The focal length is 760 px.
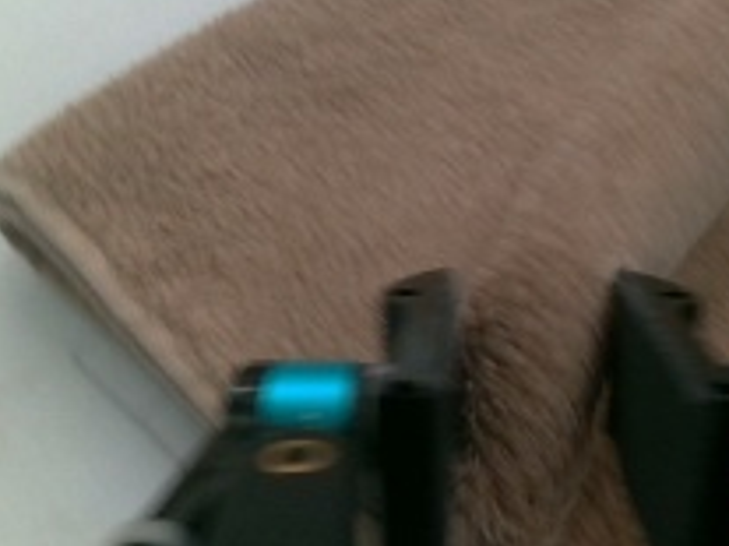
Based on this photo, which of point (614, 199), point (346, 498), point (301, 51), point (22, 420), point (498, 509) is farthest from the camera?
point (301, 51)

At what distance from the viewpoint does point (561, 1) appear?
0.688ft

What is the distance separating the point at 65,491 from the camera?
158mm

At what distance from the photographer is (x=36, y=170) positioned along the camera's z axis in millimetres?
174

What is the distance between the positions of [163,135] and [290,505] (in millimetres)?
135

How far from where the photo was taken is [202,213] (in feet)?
0.557

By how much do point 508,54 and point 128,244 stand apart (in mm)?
106

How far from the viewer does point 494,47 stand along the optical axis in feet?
0.653

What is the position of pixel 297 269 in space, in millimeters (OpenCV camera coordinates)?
(-13, -1, 160)

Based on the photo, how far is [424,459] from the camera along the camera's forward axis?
0.254ft

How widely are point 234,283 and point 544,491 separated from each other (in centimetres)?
8.1

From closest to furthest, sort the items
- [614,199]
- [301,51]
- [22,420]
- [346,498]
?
[346,498] < [614,199] < [22,420] < [301,51]

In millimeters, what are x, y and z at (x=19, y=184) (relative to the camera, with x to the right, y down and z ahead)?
(-72, -19, 172)

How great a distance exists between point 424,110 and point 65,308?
0.096m

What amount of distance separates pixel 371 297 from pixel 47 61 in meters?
0.144

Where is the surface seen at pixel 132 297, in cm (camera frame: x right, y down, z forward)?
(-4.4, 0.5, 15.1)

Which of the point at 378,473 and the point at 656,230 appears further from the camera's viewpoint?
the point at 656,230

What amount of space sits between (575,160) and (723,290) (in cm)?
7.1

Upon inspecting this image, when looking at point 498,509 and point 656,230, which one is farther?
point 656,230

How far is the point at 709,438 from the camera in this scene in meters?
0.071

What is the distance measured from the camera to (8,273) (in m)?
0.192

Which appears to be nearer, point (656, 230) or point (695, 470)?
point (695, 470)

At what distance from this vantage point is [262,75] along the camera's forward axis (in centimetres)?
19.4
